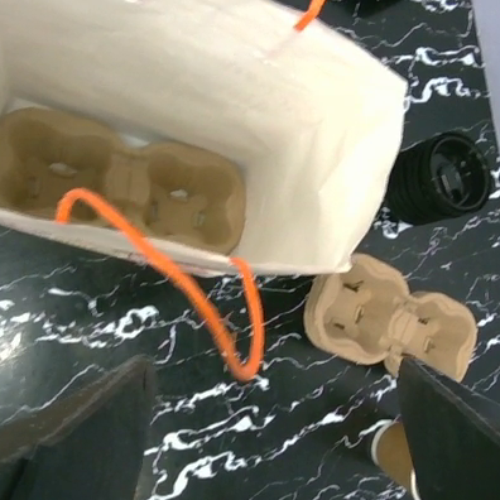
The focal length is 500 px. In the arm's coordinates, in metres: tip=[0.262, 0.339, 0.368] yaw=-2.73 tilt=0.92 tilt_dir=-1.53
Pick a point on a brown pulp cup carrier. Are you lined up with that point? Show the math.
Brown pulp cup carrier: at (365, 318)
Spot straight below the gripper: (118, 302)
Error right in the picture ~ 0.258 m
Error up in the picture ~ -0.024 m
Picture right, in the arm's axes = (cos(yaw), sin(yaw)) = (cos(-2.73), sin(-2.73)) = (-0.916, -0.400)
Picture up, in the arm's axes = (-sin(yaw), cos(yaw)) = (0.400, -0.916)
Move = error right * picture right + error up * picture up = 0.258 * (-0.916, -0.400) + (-0.024) * (0.400, -0.916) = (-0.246, -0.081) m
Target = tip + move = (0.262, 0.339) + (-0.246, -0.081) = (0.016, 0.258) m
Length of the move = sqrt((-0.246)**2 + (-0.081)**2) = 0.259 m
Lined up (within 0.02 m)? 0.259 >= 0.02, so no
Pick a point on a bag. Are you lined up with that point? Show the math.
Bag: at (205, 66)
Spot straight below the gripper: (118, 302)
Error right in the picture ~ 0.030 m
Error up in the picture ~ 0.155 m
Picture right, in the arm's axes = (cos(yaw), sin(yaw)) = (cos(-2.73), sin(-2.73)) = (-0.916, -0.400)
Picture up, in the arm's axes = (-sin(yaw), cos(yaw)) = (0.400, -0.916)
Move = error right * picture right + error up * picture up = 0.030 * (-0.916, -0.400) + 0.155 * (0.400, -0.916) = (0.035, -0.154) m
Target = tip + move = (0.262, 0.339) + (0.035, -0.154) = (0.297, 0.185) m
Length of the move = sqrt(0.035**2 + (-0.154)**2) = 0.158 m
Lined up (within 0.02 m)? 0.158 >= 0.02, so no
